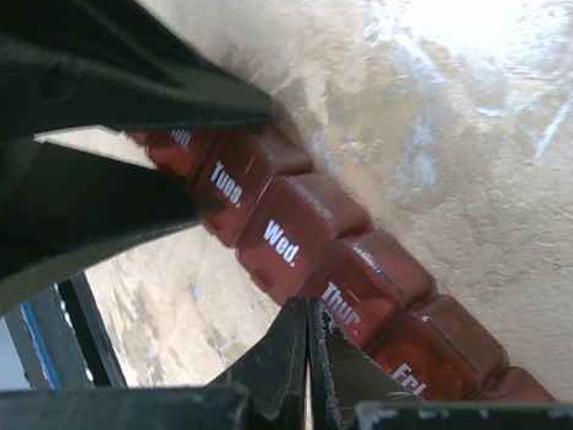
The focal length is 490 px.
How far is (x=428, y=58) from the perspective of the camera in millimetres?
137

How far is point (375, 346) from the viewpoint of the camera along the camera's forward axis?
0.446 ft

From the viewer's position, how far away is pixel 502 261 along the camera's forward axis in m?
0.132

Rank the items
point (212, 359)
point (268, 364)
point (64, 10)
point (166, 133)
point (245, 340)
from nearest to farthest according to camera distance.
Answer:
point (268, 364)
point (64, 10)
point (166, 133)
point (245, 340)
point (212, 359)

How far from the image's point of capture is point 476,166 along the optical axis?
133 millimetres

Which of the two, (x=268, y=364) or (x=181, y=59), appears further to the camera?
(x=181, y=59)

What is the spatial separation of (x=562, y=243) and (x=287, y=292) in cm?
8.2

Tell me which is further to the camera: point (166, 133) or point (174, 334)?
point (174, 334)

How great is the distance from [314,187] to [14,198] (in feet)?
0.299

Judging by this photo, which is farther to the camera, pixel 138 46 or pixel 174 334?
pixel 174 334

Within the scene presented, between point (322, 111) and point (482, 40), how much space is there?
5.6 centimetres

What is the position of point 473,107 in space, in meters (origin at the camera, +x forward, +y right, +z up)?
(0.131, 0.051, 0.029)

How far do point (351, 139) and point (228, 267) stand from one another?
0.086 metres

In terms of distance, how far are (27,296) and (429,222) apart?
120mm

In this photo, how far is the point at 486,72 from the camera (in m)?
0.127

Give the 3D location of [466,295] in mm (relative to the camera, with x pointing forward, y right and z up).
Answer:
(141, 54, -24)

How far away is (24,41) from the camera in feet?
0.409

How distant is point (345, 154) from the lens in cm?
16.1

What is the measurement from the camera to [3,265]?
0.132 meters

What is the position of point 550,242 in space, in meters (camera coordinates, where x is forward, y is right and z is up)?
(0.123, 0.069, -0.007)

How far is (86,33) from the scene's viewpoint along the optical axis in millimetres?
134

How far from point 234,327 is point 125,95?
12.8cm

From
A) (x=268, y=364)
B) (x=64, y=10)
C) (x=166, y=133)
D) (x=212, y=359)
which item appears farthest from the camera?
(x=212, y=359)
